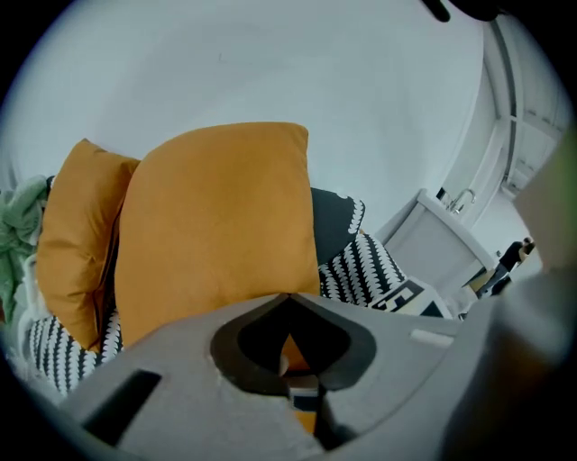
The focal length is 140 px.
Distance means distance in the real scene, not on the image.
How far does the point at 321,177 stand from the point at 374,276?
0.364 metres

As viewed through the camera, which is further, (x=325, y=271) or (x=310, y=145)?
(x=325, y=271)

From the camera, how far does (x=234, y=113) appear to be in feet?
0.854

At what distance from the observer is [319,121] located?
12.10 inches

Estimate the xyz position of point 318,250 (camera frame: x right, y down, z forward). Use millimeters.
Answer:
(106, 80, 477)

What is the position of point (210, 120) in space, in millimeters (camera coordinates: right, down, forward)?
(-193, -267, 255)

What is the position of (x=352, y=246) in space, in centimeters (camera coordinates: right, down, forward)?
(24.1, 6.9, 49.2)

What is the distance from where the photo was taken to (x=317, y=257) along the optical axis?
49.4 cm

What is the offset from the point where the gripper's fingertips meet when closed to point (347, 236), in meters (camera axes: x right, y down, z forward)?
(0.209, -0.024, 0.371)

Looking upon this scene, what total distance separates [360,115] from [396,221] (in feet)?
2.023

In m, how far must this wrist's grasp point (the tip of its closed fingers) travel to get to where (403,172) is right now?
0.666

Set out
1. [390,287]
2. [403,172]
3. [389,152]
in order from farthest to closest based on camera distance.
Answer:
[403,172] > [389,152] > [390,287]

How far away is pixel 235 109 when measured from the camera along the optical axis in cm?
25.4

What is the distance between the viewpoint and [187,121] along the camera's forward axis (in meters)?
0.238

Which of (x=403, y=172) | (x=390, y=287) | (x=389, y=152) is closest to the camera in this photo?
(x=390, y=287)

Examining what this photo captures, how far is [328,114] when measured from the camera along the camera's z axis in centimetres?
29.8

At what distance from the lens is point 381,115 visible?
30.5 centimetres

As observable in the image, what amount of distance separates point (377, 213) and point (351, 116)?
451mm

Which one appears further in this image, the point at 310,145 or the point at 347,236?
the point at 347,236

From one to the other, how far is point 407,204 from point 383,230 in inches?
7.75

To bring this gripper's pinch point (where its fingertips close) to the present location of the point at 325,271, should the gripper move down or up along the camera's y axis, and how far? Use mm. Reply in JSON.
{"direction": "down", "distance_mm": 126}

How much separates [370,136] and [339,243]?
0.387m

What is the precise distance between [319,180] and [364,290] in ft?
1.287

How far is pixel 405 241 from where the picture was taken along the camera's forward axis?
2.103 feet

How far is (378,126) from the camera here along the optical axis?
1.080ft
